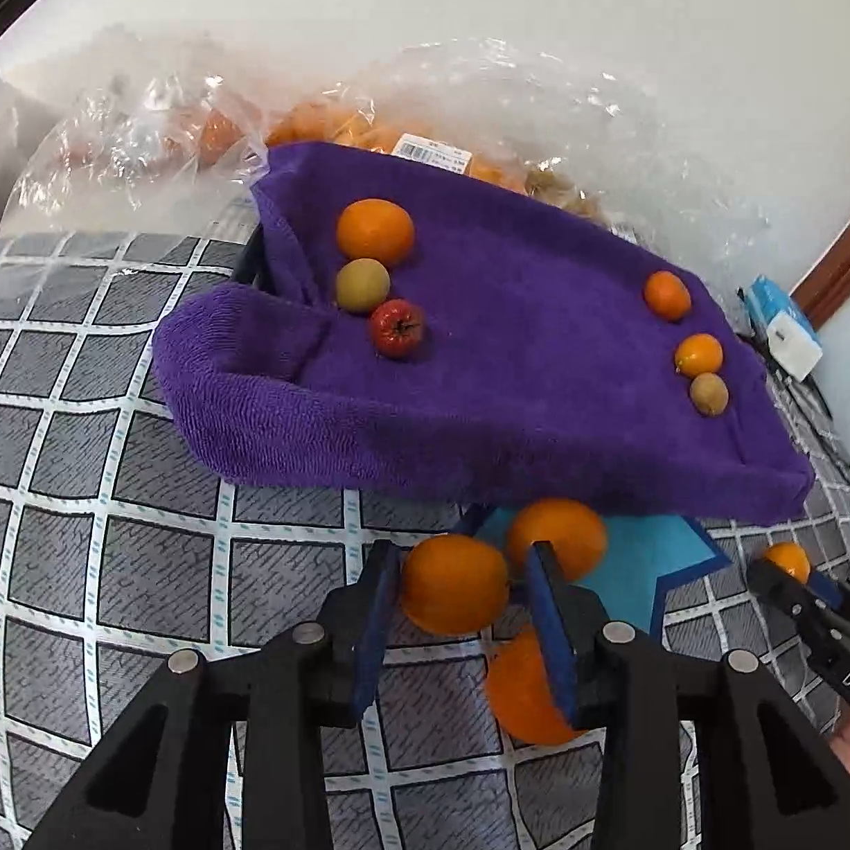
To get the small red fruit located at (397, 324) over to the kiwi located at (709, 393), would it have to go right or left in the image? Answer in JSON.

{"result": "right"}

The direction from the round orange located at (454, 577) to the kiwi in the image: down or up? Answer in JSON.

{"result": "up"}

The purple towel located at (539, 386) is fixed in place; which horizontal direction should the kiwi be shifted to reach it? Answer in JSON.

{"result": "left"}

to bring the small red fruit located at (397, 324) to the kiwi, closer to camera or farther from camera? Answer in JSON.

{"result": "farther"}

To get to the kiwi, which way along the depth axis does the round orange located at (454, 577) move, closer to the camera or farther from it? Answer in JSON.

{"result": "farther"}

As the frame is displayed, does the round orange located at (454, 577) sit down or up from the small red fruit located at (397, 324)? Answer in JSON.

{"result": "down"}

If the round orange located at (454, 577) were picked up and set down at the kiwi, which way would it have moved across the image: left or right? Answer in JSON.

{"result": "right"}

